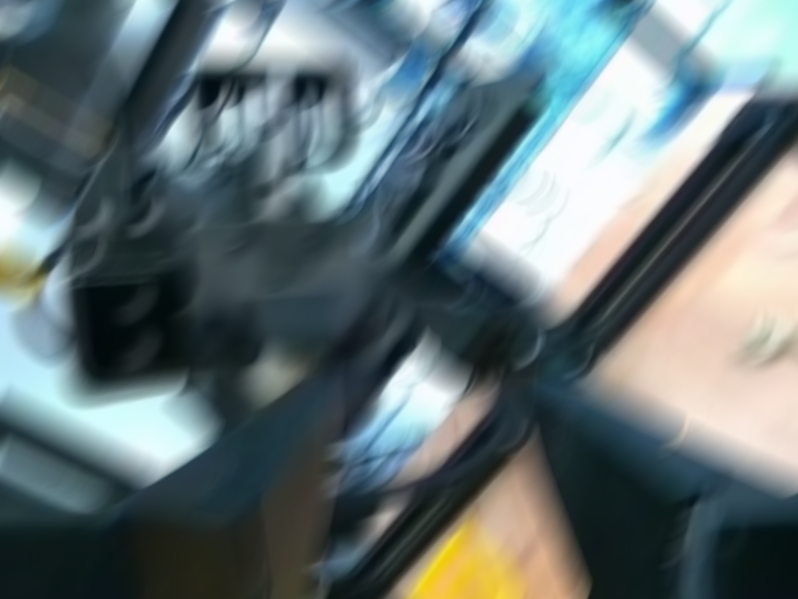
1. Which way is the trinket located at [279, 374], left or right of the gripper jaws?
left
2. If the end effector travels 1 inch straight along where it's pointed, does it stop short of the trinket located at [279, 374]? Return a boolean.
true
